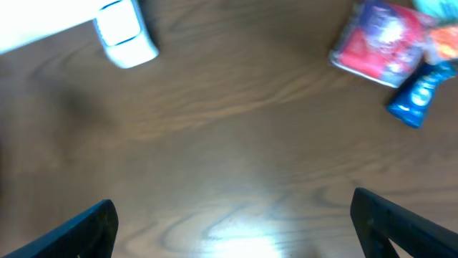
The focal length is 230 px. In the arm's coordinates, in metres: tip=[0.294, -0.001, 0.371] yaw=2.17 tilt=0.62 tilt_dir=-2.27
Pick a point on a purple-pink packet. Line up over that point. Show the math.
Purple-pink packet: pixel (383, 43)
Spot straight below the gripper: (263, 176)
Error right in the image ≈ 0.214 m
Error up in the image ≈ 0.230 m
Image right, in the arm's axes = (cos(yaw), sin(yaw)) = (cos(2.17), sin(2.17)) = (-0.564, 0.826)
Image up, in the arm's axes = (-sin(yaw), cos(yaw)) = (-0.826, -0.564)
Move = error right × image right + error up × image up = 0.214 × (-0.564, 0.826) + 0.230 × (-0.826, -0.564) = (-0.311, 0.047) m
Goal = tip + move = (0.294, -0.001) + (-0.311, 0.047) = (-0.017, 0.046) m
Distance to move = √((-0.311)² + 0.047²) = 0.315 m
Lined up before the move (within 0.02 m)? 0.315 ≥ 0.02, so no
